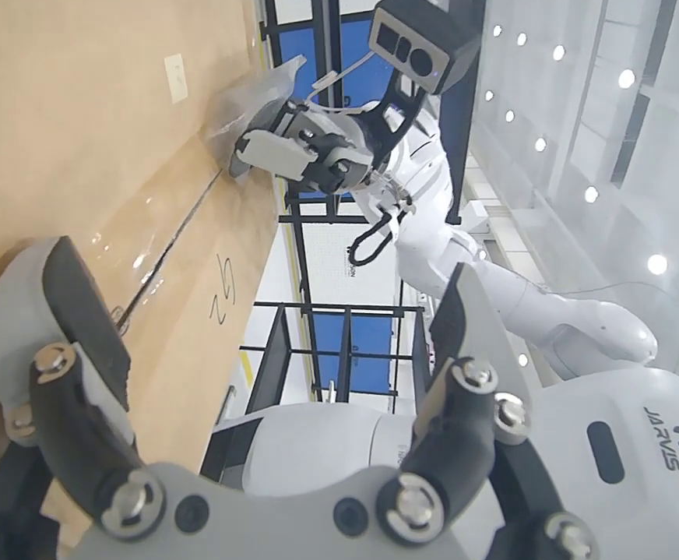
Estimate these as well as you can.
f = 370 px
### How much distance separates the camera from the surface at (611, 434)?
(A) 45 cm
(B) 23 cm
A

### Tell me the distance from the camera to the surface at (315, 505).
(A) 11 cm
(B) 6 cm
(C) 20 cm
B

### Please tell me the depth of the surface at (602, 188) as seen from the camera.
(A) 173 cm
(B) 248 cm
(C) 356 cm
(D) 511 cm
D

